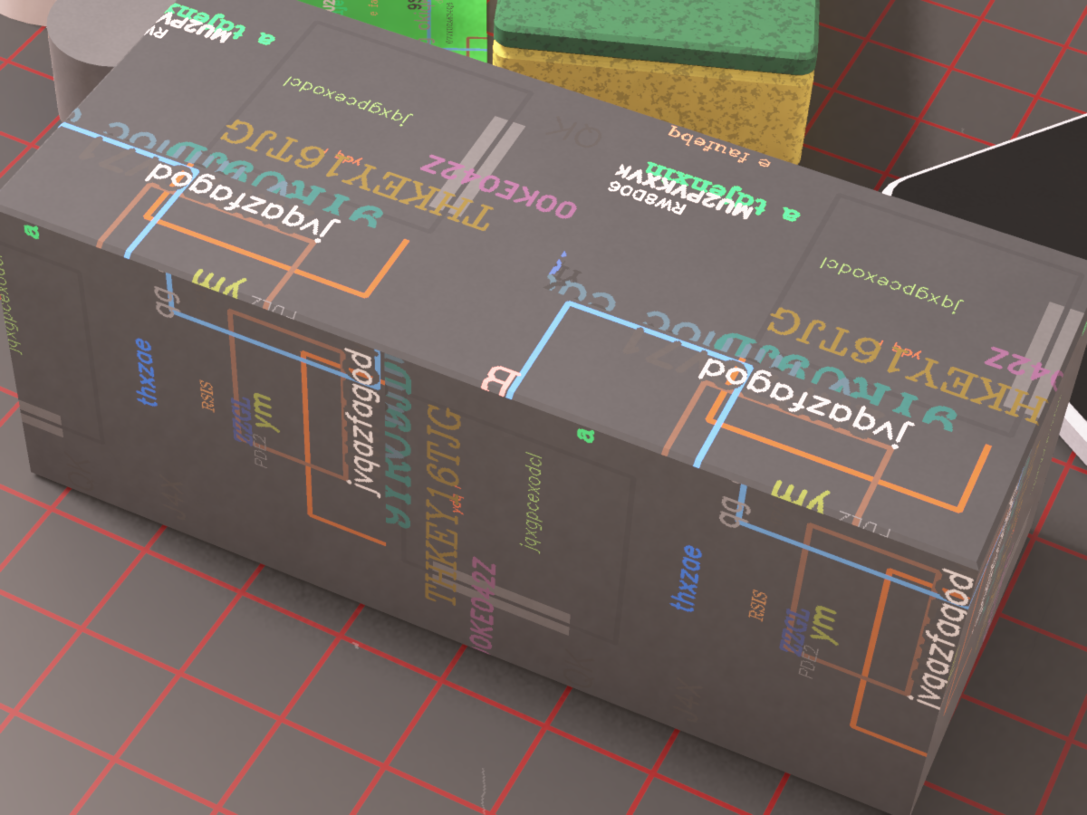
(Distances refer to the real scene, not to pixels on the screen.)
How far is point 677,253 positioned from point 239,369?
0.075 metres

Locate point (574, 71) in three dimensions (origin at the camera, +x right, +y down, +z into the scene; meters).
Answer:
(0.006, -0.070, 0.499)

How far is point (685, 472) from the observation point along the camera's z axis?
36.8 cm

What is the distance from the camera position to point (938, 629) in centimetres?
36.7

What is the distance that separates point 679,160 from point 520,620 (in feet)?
0.274

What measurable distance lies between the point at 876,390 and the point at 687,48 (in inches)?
5.37

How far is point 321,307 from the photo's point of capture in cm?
38.4

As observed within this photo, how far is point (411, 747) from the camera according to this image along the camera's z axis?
16.16 inches

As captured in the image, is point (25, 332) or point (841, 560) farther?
point (25, 332)

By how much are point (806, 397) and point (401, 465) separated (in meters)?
0.069

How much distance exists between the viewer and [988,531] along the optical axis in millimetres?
359

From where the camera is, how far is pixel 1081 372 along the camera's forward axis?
466 mm

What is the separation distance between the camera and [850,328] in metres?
0.386

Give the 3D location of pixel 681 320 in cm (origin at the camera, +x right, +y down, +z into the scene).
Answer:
(2.2, -1.4, 38.6)

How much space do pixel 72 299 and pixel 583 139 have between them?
9.1cm

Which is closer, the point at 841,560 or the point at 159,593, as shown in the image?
the point at 841,560

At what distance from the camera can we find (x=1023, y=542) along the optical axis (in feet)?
1.449

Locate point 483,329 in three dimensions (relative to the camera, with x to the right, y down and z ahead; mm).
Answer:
(-10, -12, 383)

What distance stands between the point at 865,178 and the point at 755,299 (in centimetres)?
13.3

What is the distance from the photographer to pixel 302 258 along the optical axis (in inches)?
15.42
